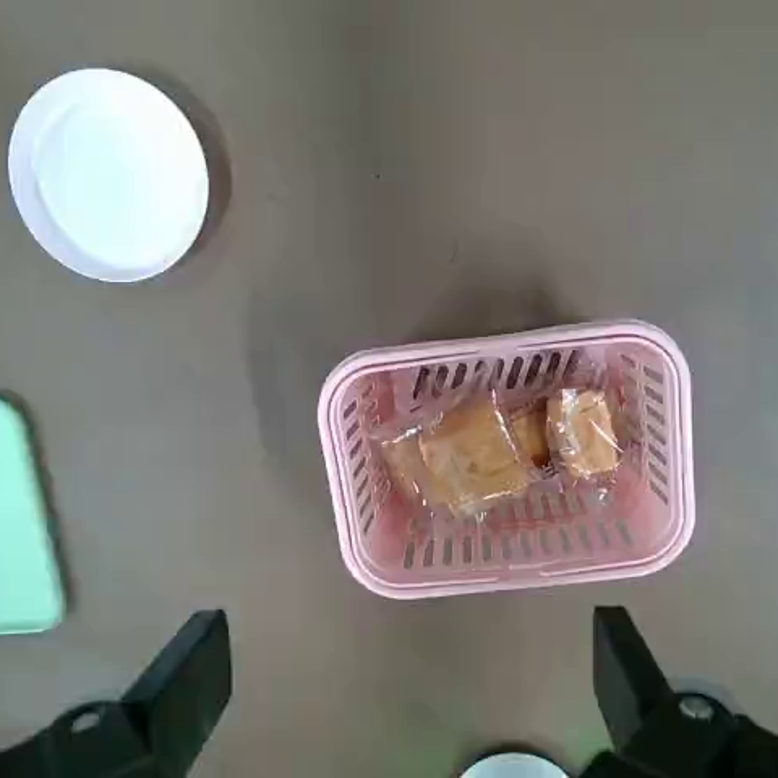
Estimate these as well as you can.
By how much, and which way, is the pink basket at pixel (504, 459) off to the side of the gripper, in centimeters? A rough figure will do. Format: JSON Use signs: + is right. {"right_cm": 5}
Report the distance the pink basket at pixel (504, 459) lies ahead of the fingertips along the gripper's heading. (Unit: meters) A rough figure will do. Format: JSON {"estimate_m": 0.34}
